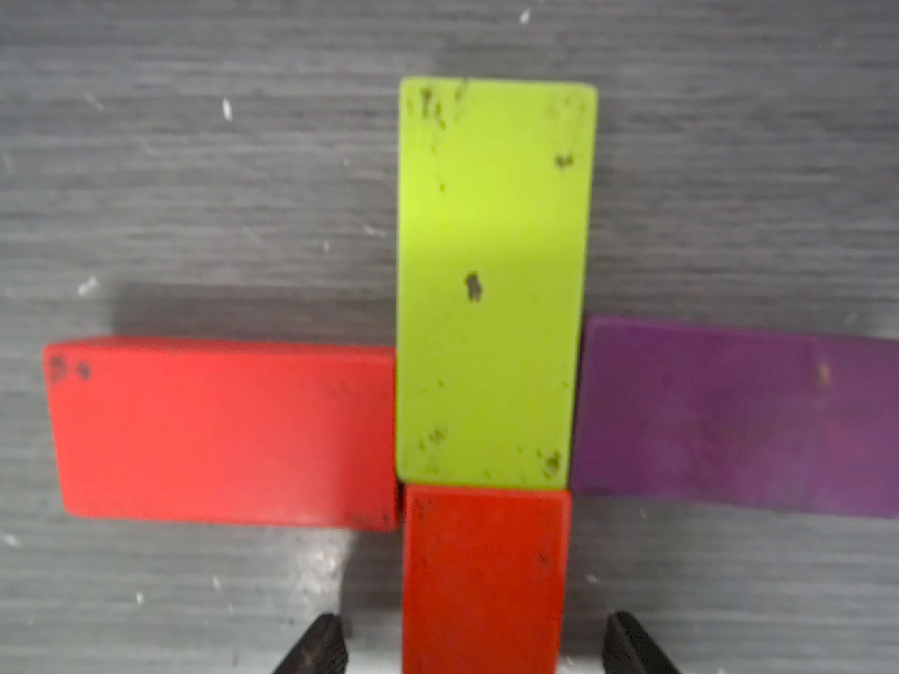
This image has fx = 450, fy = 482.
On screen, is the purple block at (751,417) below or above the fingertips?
above
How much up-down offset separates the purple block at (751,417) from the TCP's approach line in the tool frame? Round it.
5 centimetres up
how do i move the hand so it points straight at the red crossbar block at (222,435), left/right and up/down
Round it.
4 centimetres to the left; 4 centimetres up
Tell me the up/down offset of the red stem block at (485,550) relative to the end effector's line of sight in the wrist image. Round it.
3 centimetres up
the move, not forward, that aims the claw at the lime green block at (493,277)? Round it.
0 centimetres to the right; 7 centimetres up
